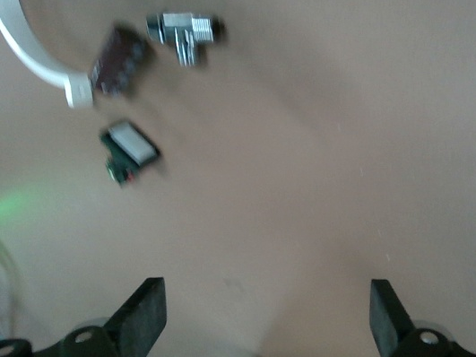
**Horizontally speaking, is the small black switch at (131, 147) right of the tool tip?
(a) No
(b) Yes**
(a) No

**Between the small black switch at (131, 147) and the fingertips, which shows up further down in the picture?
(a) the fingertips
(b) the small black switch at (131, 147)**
(a) the fingertips

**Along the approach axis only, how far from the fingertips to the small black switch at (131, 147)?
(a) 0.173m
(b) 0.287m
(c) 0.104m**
(a) 0.173m

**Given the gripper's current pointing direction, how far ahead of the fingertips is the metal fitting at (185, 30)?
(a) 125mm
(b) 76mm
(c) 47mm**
(a) 125mm

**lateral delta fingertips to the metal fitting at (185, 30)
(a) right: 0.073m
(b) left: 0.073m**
(b) left: 0.073m

